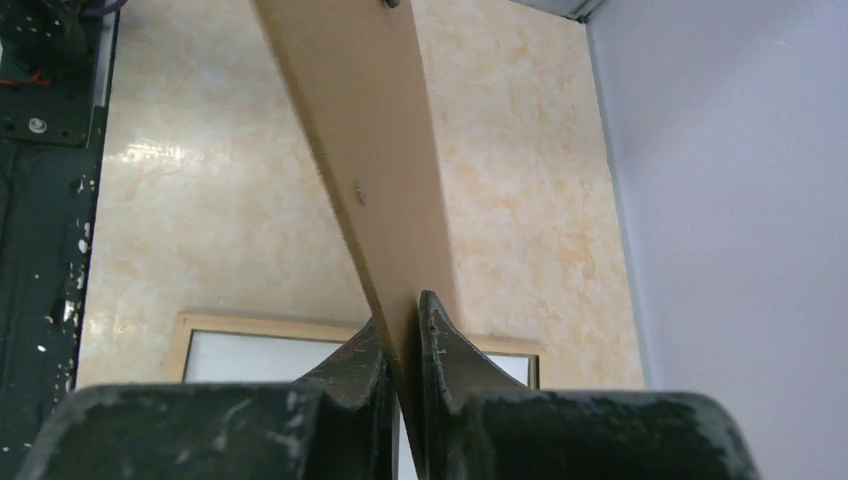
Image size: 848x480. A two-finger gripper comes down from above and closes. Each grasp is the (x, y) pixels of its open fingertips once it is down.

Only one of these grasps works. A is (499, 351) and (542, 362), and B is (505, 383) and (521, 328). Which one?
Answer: B

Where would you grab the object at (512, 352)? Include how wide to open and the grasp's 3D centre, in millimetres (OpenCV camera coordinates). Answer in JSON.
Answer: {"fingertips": [[507, 373], [522, 335]], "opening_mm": 55, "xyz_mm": [119, 145, 564]}

